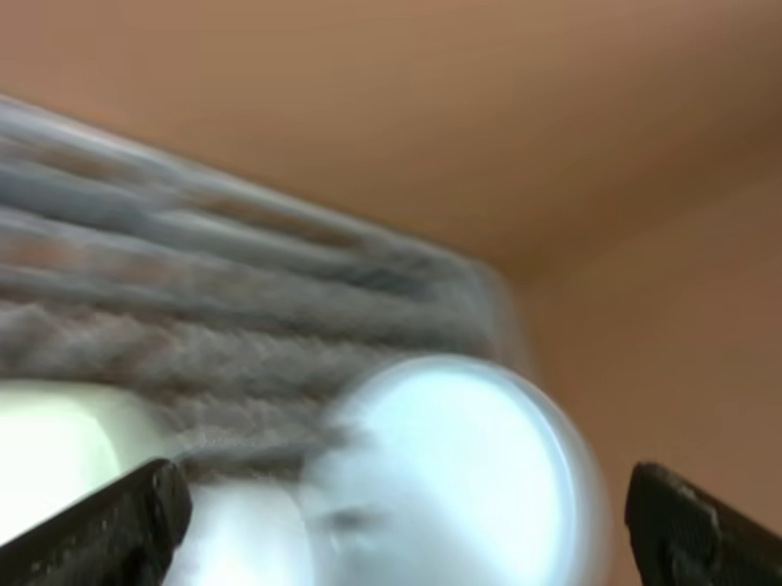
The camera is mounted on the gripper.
How far is the fingertip position from the plate @ (458,472) (centimetres)? A rough figure will do.
=> 28
